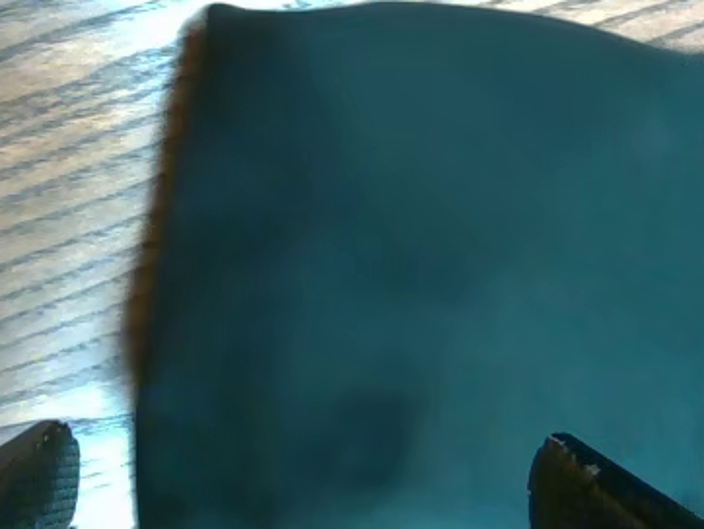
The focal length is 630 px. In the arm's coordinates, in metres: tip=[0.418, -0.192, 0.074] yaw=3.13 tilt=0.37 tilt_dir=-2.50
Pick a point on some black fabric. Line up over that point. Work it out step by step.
Black fabric: pixel (533, 228)
Where the gripper would land: (218, 290)
Gap right in the picture ≈ 0.095 m
Gap up in the picture ≈ 0.012 m
Picture right, in the arm's axes = (cos(yaw), sin(yaw)) = (cos(3.13), sin(3.13)) = (-1.000, 0.012)
Picture up, in the arm's axes = (-sin(yaw), cos(yaw)) = (-0.012, -1.000)
Move = gap right × picture right + gap up × picture up = 0.095 × (-1.000, 0.012) + 0.012 × (-0.012, -1.000) = (-0.095, -0.011) m
New position = tip + move = (0.418, -0.192) + (-0.095, -0.011) = (0.323, -0.203) m
Length of the move = √((-0.095)² + (-0.011)²) = 0.096 m
Already lined up (within 0.02 m)? 0.096 ≥ 0.02, so no
